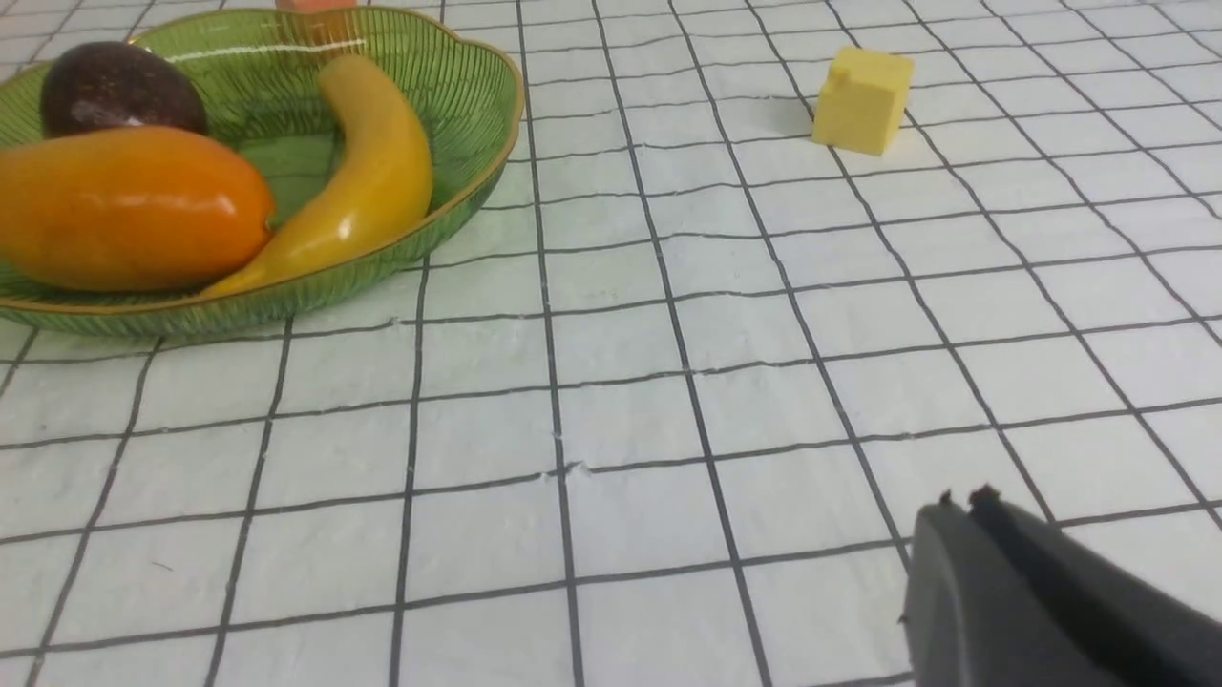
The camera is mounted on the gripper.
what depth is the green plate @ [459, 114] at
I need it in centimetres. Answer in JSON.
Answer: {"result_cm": 43.3}
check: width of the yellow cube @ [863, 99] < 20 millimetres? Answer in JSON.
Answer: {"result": false}
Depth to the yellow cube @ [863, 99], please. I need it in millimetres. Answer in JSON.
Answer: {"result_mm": 400}
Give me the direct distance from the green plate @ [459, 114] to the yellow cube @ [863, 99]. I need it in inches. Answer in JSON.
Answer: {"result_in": 7.7}
